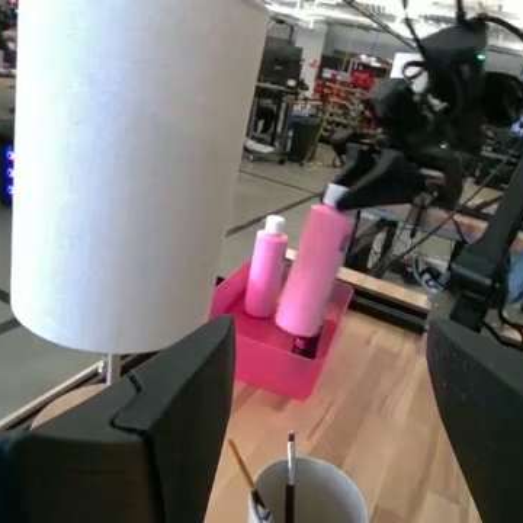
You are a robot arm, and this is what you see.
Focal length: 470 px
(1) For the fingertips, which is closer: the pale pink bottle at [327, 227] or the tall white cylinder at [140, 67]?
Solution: the tall white cylinder
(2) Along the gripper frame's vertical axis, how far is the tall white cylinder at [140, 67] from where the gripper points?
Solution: up 7.0 cm
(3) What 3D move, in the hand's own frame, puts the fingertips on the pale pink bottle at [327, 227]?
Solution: right 2.7 cm, down 7.6 cm, forward 38.5 cm
